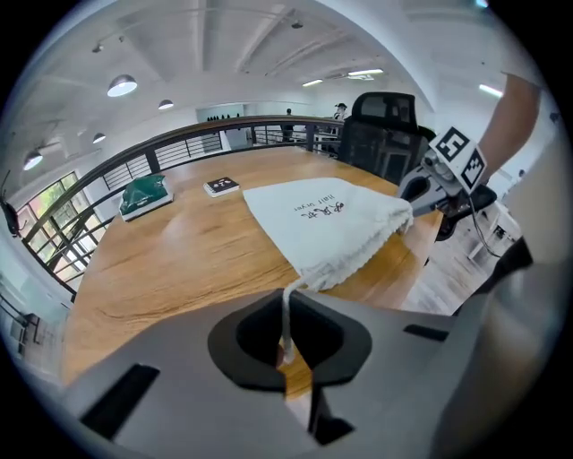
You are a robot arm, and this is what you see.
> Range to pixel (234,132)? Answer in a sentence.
It's 6168 mm away.
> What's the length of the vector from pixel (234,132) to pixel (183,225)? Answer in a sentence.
It comes to 8164 mm.
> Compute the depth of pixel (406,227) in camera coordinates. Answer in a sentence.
I'd say 212 mm.
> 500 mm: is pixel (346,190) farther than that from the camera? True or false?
False
